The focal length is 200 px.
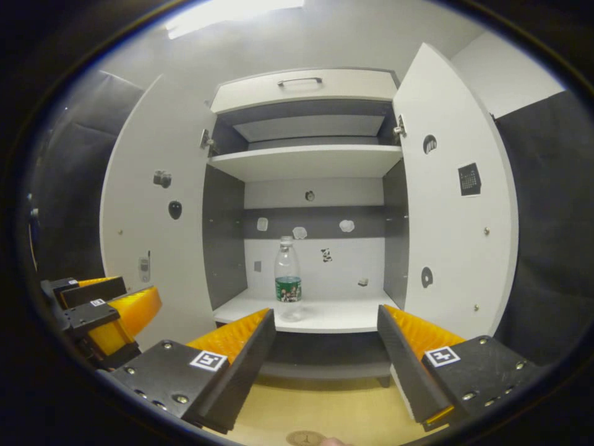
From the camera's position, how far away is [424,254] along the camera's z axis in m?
0.30

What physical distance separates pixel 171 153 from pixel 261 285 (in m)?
0.56

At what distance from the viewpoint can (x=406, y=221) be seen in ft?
1.38

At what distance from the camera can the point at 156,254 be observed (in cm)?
27.9

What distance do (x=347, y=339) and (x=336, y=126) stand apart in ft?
2.78

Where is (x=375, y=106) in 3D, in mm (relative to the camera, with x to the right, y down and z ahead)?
(201, -367, 426)

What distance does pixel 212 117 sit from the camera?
1.402ft

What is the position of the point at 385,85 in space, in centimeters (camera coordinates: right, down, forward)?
(22.2, -43.4, 37.3)

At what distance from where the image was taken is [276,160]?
0.49m

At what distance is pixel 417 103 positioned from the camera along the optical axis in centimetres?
25.8

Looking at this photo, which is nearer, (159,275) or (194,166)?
(159,275)

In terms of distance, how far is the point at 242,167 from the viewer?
0.54 m

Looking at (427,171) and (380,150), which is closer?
(427,171)

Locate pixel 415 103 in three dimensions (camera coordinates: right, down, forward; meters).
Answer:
(0.217, -0.268, 0.265)

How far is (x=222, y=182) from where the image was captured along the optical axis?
553 mm

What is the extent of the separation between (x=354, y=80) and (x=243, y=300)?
0.80 metres

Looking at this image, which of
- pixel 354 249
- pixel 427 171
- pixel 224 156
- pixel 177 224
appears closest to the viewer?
pixel 427 171

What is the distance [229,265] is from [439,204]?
0.57 metres

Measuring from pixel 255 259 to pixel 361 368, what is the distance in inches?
21.33

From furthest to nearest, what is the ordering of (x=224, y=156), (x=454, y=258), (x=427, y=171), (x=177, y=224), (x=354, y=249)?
1. (x=354, y=249)
2. (x=224, y=156)
3. (x=177, y=224)
4. (x=427, y=171)
5. (x=454, y=258)

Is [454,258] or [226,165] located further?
[226,165]

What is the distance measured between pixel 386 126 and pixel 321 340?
2.756 ft

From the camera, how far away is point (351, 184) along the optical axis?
666 mm
